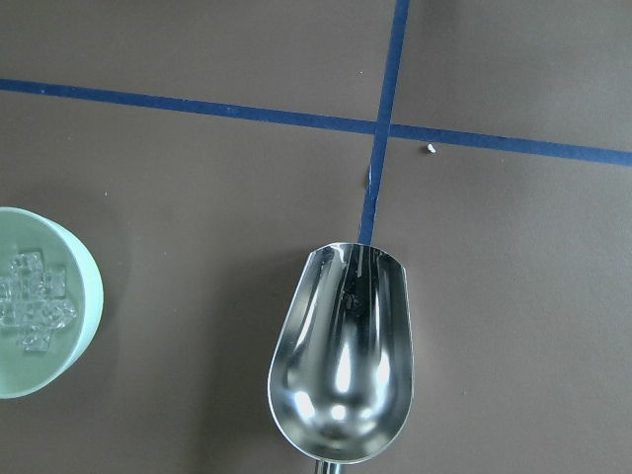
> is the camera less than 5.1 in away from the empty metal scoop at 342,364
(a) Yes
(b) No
b
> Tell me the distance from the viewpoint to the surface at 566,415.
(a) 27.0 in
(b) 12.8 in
b
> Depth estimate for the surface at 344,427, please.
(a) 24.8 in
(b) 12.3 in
b
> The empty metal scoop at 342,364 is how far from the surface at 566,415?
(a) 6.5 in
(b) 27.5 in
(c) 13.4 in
a
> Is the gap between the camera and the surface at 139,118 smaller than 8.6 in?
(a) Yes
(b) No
b
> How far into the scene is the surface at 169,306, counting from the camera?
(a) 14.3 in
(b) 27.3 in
a
